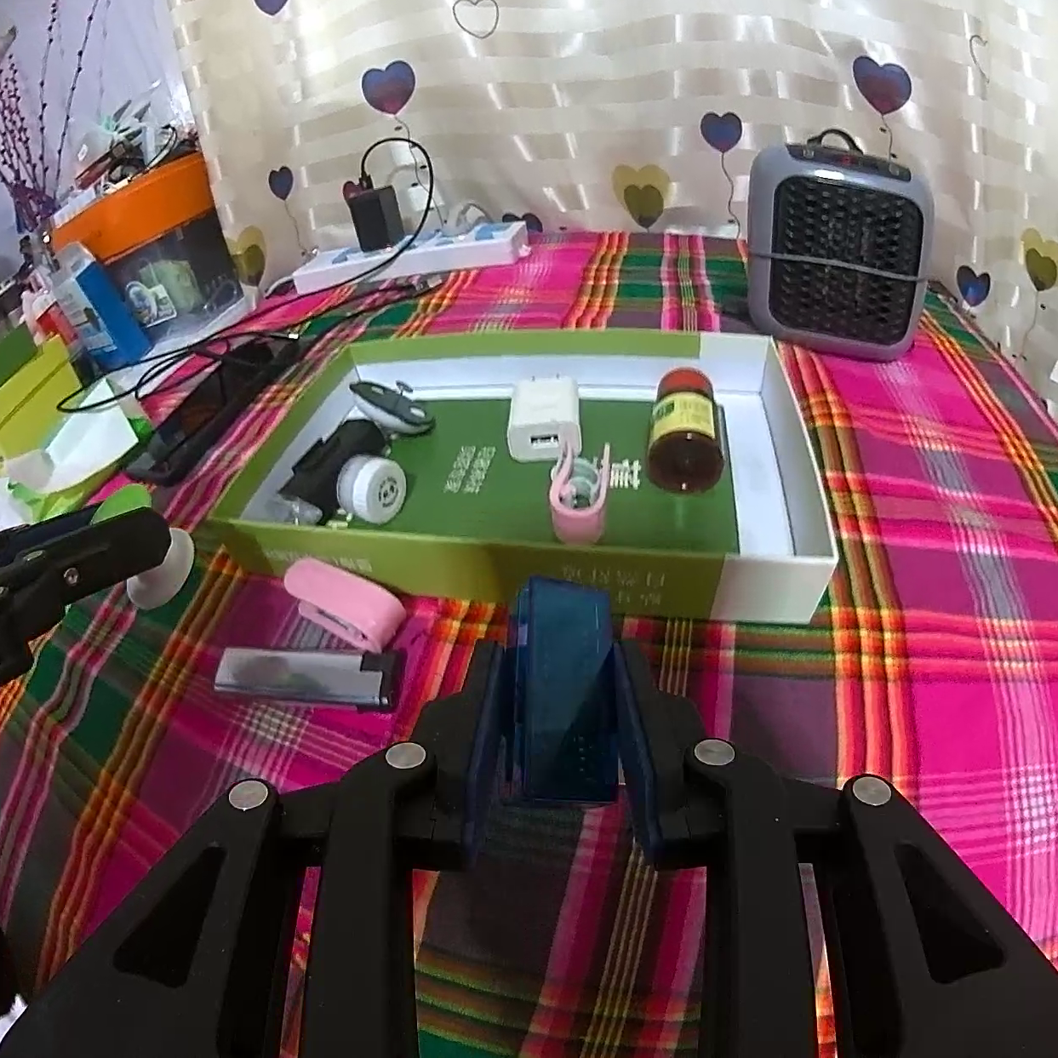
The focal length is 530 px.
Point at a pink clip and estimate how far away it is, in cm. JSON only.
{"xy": [577, 494], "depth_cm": 20.1}
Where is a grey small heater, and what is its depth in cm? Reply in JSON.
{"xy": [842, 222], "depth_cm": 22.6}
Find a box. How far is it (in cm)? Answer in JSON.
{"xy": [775, 575], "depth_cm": 15.1}
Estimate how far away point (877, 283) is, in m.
0.239
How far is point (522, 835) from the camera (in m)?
0.131
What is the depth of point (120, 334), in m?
0.443
